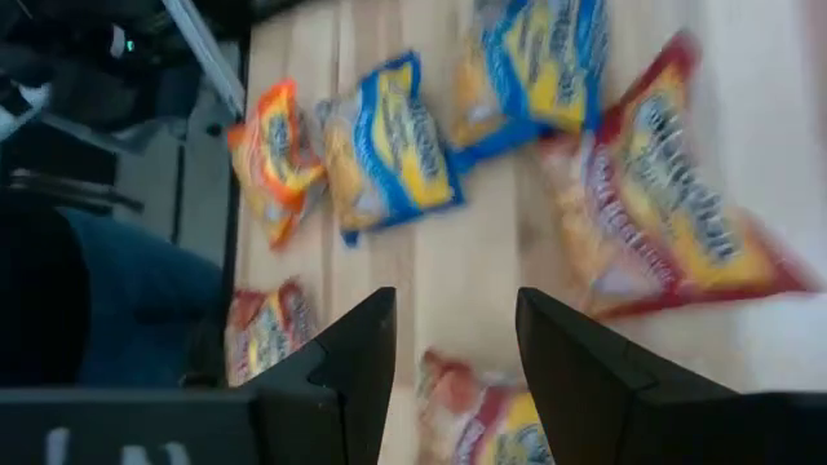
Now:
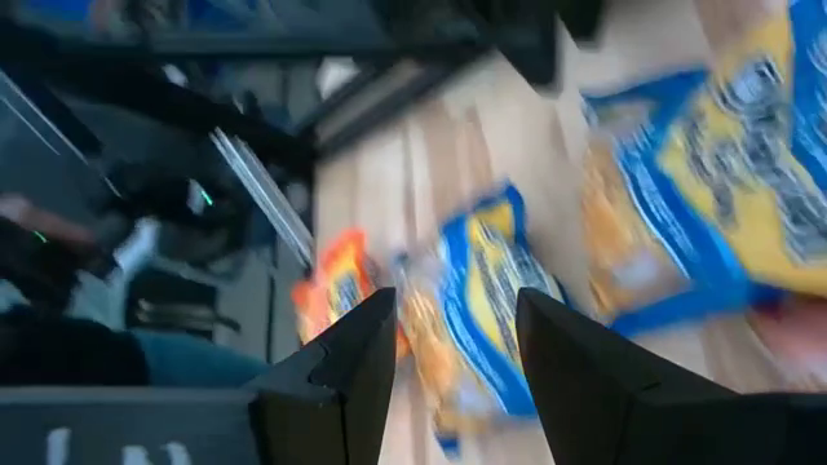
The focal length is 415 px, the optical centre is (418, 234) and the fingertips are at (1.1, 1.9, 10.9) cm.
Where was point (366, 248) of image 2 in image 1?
[295, 95]
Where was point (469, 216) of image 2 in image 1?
[381, 72]
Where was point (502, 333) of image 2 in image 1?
[394, 157]
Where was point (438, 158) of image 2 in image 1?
[362, 27]
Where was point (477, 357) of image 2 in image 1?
[375, 173]
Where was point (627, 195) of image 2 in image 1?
[482, 63]
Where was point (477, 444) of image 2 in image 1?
[368, 239]
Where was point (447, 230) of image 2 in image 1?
[363, 82]
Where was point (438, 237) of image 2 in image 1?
[356, 87]
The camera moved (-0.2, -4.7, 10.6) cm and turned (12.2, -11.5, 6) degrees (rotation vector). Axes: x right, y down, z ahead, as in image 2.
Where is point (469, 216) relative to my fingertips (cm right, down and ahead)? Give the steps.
Same point in image 1: (381, 72)
Lens distortion: small
Without the rotation = (381, 72) rotated by (-12.2, 11.5, -6) degrees = (453, 168)
Disparity in y = 168 - 216 = -48 px
Pixels from centre = 168 - 234 = -66 px
Depth = (focal length * move down - pixels from centre * move ahead) / disparity = (415 * (-4.7) - (-66) * 10.6) / (-48) = (-1950.5 - (-699.6)) / (-48) = -1250.9 / (-48) = 26.1 cm
Right of the camera = (x - centre x) * depth / focal length = (469 - 418) * 26.1 / 415 = 3.2 cm
Down from the camera = (y - centre y) * depth / focal length = (216 - 234) * 26.1 / 415 = -1.1 cm
From the fingertips = (right, down, depth) - fingertips = (3.2, -1.1, 26.1) - (1.1, 1.9, 10.9) = (2.1, -3.0, 15.2) cm
Between the fingers? no
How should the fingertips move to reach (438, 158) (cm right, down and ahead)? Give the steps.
Same point in image 1: (362, 27)
Lens distortion: small
Without the rotation = (362, 27) rotated by (-12.2, 11.5, -6) degrees = (432, 132)
Disparity in y = 132 - 158 = -26 px
Pixels from centre = 132 - 234 = -102 px
Depth = (focal length * move down - pixels from centre * move ahead) / disparity = (415 * (-4.7) - (-102) * 10.6) / (-26) = (-1950.5 - (-1081.2)) / (-26) = -869.3 / (-26) = 33.4 cm
Right of the camera = (x - centre x) * depth / focal length = (438 - 418) * 33.4 / 415 = 1.6 cm
Down from the camera = (y - centre y) * depth / focal length = (158 - 234) * 33.4 / 415 = -6.1 cm
From the fingertips = (right, down, depth) - fingertips = (1.6, -6.1, 33.4) - (1.1, 1.9, 10.9) = (0.5, -8.0, 22.5) cm
Between the fingers? no
